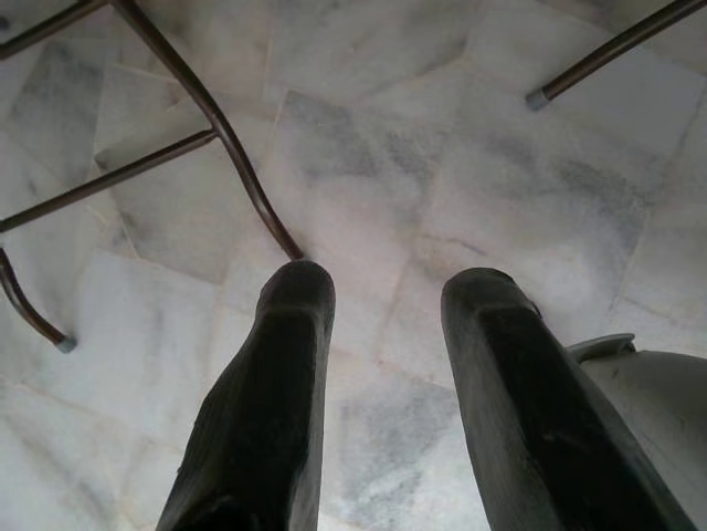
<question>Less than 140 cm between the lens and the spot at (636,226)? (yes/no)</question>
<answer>yes</answer>
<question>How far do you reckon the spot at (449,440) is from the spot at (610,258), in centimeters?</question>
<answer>~33.4 cm</answer>
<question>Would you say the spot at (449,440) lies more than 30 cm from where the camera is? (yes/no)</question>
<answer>yes</answer>
